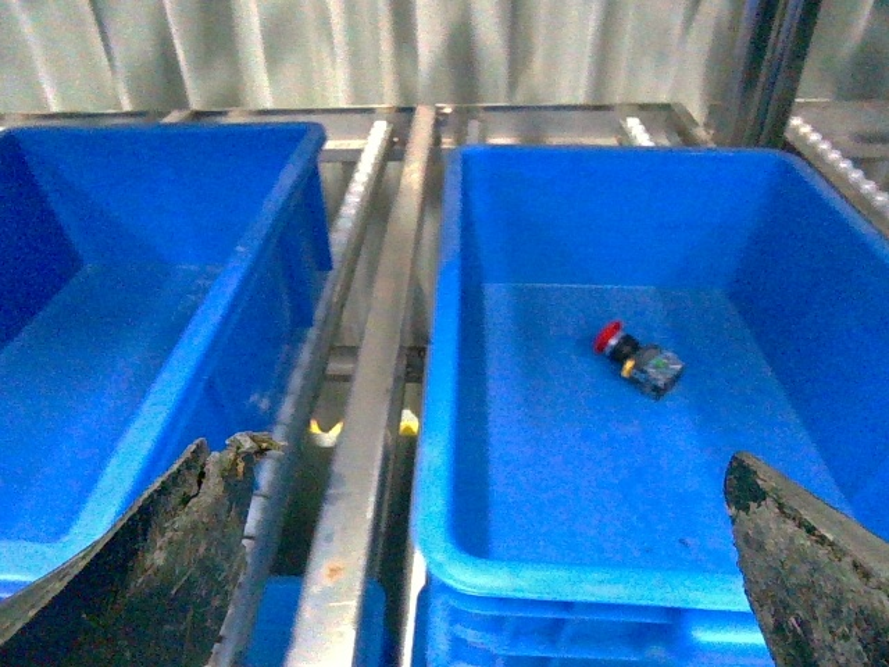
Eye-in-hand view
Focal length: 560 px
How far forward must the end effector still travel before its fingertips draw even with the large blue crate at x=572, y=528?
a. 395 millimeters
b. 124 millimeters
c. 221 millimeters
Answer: c
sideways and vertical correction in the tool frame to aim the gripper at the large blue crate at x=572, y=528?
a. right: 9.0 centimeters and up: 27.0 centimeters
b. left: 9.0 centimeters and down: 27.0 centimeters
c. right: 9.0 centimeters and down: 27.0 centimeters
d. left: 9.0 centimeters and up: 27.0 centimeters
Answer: c
